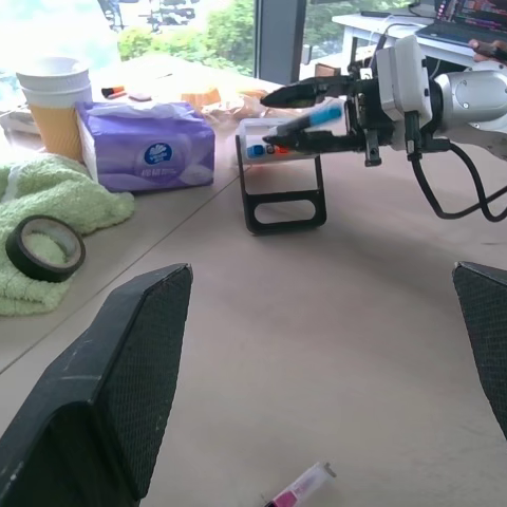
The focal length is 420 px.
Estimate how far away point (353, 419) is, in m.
0.249
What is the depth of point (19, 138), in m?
0.455
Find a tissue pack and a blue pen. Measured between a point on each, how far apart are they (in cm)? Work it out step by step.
Tissue pack: pixel (145, 146), depth ≈ 38.0 cm
Blue pen: pixel (313, 116), depth ≈ 33.6 cm
Offset in the image plane ≈ 15.2 cm
Depth offset = 38.0 - 33.6 = 4.4 cm
Total distance = √(offset in the image plane² + depth offset²) = √(15.2² + 4.4²) = 15.8 cm
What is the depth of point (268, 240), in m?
0.380
